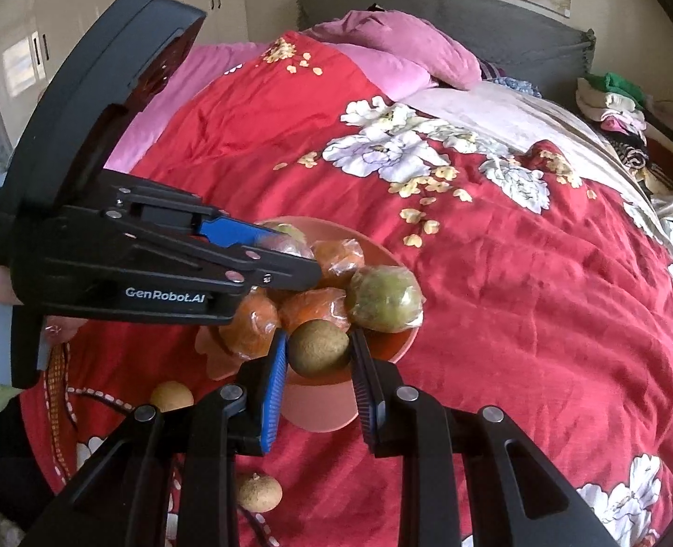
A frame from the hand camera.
Input: Give the pixel coordinates of a tape measure. Don't guess: give "NOT_FOUND" if it isn't shown.
Output: NOT_FOUND
Input: Is the bowl seen at <387, 348> less than 20 centimeters from the camera? Don't guess: give "NOT_FOUND" if it isn't shown.
Output: yes
Input: What's the camera's distance to the spot at <316, 146> (centimeters)?
Output: 35.4 centimeters
